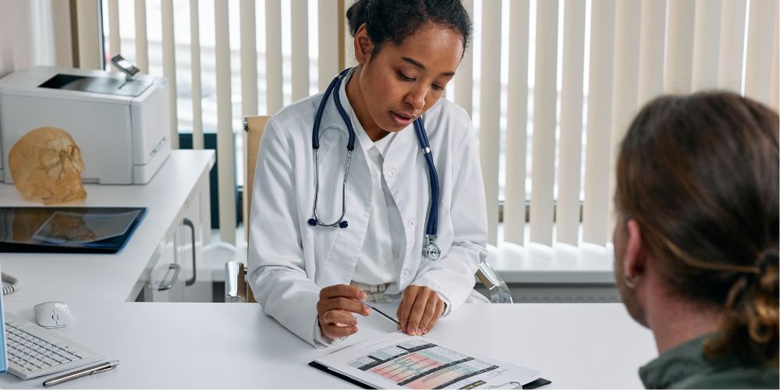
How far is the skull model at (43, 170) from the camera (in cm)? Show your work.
Opposite edges: (8, 164), (84, 164)
Real size ≈ 18.7 cm
Apparent size = 84 − 8 = 76 px
Focal length ≈ 850 px
Depth = focal length × real size ÷ apparent size = 850 × 18.7 ÷ 76 = 209.1 cm
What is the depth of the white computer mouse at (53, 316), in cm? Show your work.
Opposite edges: (34, 315), (73, 315)
Real size ≈ 6.4 cm
Apparent size = 73 − 34 = 39 px
Depth = focal length × real size ÷ apparent size = 850 × 6.4 ÷ 39 = 139.5 cm
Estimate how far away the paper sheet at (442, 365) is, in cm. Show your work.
Opposite edges: (322, 369), (536, 371)
Real size ≈ 31.3 cm
Apparent size = √((536 − 322)² + (371 − 369)²) = 214 px
Depth = focal length × real size ÷ apparent size = 850 × 31.3 ÷ 214 = 124.3 cm
